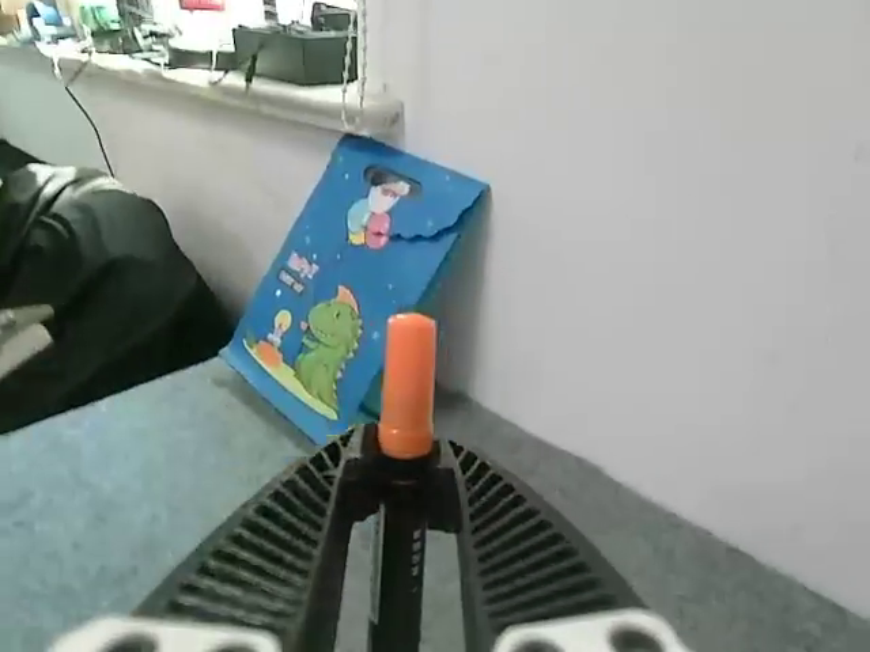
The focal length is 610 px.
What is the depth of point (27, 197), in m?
0.775
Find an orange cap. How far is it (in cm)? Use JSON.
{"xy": [412, 400], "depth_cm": 12.0}
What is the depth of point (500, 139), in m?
0.497
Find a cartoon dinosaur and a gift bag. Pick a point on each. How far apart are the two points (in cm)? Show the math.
Cartoon dinosaur: pixel (331, 342), depth ~ 56.0 cm
Gift bag: pixel (385, 216), depth ~ 56.0 cm
Difference in the image plane ~ 12.6 cm
Depth difference = 56.0 - 56.0 = 0.0 cm
Distance = sqrt(difference in the image plane**2 + depth difference**2) = sqrt(12.6**2 + 0.0**2) = 12.6 cm
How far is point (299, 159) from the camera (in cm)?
68.0
